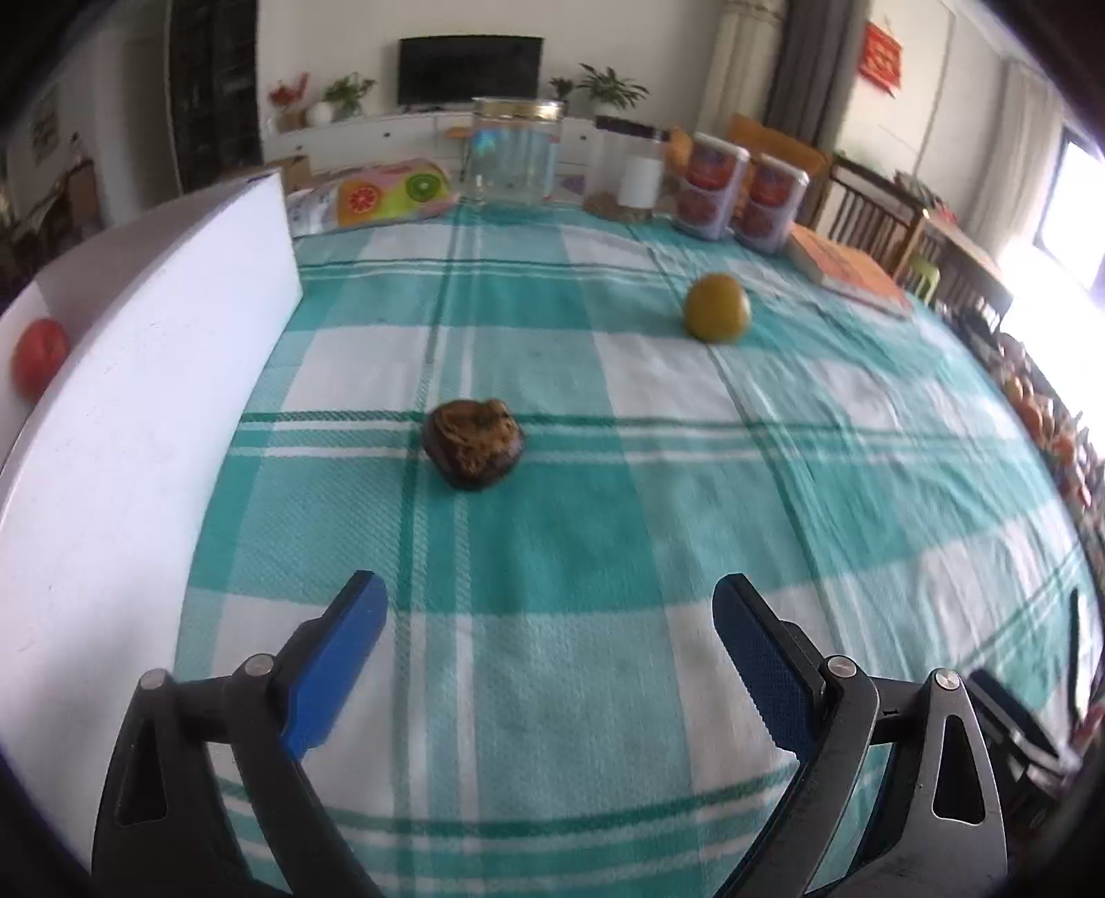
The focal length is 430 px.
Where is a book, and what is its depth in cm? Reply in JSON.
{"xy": [842, 269], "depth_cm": 40.2}
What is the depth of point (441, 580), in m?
0.150
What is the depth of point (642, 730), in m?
0.123
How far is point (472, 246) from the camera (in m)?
0.324
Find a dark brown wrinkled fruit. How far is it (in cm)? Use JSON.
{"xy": [474, 441], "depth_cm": 16.6}
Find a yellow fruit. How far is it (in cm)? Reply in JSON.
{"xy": [715, 313], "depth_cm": 25.3}
